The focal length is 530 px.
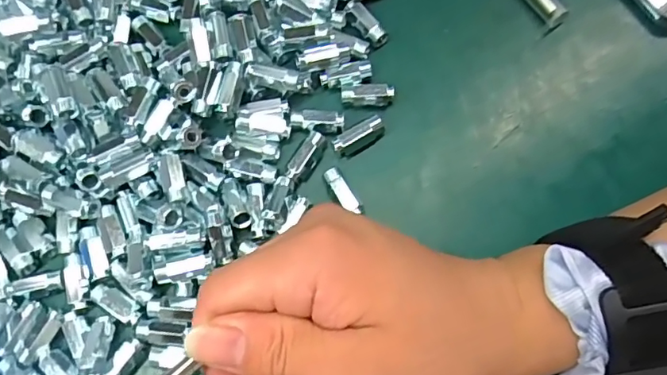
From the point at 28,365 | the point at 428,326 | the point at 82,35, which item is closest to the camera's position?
the point at 428,326

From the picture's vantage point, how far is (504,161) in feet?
0.887

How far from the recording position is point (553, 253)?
194 mm

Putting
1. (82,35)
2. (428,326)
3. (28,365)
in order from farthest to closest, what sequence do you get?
1. (82,35)
2. (28,365)
3. (428,326)

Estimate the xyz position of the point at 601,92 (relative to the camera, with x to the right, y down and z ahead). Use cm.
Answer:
(13.8, -4.9, 27.3)

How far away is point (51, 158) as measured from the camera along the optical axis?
0.884 feet

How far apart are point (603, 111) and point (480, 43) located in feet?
0.236

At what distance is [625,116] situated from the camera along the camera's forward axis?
268 millimetres

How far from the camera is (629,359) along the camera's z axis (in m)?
0.182

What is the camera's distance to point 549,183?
0.867 ft

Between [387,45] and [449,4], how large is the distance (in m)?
0.043

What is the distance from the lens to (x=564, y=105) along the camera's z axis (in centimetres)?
27.4

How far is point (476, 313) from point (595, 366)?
46mm

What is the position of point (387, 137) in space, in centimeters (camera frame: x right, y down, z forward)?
(2.9, -2.6, 27.9)

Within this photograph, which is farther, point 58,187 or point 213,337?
point 58,187

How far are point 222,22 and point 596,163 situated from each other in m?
0.203

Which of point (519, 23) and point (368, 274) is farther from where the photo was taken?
point (519, 23)

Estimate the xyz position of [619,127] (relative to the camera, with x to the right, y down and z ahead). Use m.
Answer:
(0.144, -0.030, 0.267)

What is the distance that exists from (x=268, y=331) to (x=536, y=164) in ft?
0.530

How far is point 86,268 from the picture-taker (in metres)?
0.266

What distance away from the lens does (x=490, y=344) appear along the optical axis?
185mm

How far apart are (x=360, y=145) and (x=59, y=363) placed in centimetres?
18.0
